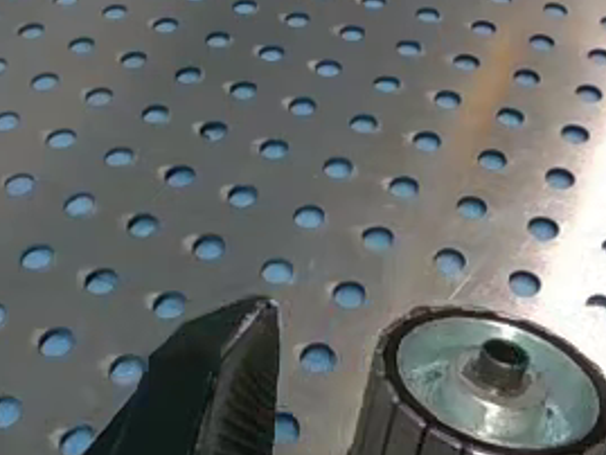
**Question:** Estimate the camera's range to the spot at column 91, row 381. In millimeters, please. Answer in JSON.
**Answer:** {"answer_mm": 167}

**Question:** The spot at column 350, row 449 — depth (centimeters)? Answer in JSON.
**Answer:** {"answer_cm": 15.1}

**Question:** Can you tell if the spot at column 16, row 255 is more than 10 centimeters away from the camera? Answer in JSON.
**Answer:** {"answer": true}

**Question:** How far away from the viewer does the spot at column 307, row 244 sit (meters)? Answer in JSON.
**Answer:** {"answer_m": 0.186}

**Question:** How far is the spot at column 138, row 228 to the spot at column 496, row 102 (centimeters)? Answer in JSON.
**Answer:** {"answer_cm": 9.0}

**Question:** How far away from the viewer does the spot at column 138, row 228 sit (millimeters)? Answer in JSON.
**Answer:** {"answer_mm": 193}

